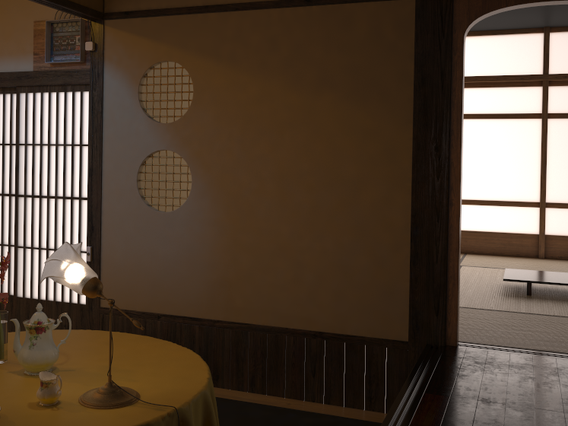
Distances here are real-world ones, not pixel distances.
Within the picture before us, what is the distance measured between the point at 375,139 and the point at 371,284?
0.86 metres

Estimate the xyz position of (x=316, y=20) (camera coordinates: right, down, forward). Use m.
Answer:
(0.20, -1.18, 4.08)

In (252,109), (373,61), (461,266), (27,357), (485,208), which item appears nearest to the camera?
(27,357)

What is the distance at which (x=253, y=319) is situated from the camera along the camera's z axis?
14.3 feet

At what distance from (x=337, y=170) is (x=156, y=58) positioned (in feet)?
4.82

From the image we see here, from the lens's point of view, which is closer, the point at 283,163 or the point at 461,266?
the point at 283,163

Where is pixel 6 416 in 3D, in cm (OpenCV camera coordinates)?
(-84, 61, 206)

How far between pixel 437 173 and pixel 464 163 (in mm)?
8364

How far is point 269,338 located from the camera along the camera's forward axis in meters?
4.31

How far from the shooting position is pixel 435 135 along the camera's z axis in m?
3.88

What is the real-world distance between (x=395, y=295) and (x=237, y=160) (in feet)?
4.24

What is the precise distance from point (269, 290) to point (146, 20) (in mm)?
1986

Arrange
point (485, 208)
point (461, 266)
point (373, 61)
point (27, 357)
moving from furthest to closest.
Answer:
1. point (485, 208)
2. point (461, 266)
3. point (373, 61)
4. point (27, 357)

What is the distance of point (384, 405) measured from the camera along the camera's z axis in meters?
4.09

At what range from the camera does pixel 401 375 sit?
13.3 feet

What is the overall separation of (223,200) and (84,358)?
187cm

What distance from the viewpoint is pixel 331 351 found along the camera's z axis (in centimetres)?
418

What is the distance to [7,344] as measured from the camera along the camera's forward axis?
283 centimetres

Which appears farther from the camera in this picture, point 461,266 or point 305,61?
point 461,266

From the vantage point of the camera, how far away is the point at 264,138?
13.9ft

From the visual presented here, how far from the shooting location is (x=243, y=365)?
14.4 feet

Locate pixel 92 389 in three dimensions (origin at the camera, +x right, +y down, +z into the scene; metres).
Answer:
(-0.64, 0.59, 2.28)

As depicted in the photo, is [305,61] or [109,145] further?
[109,145]
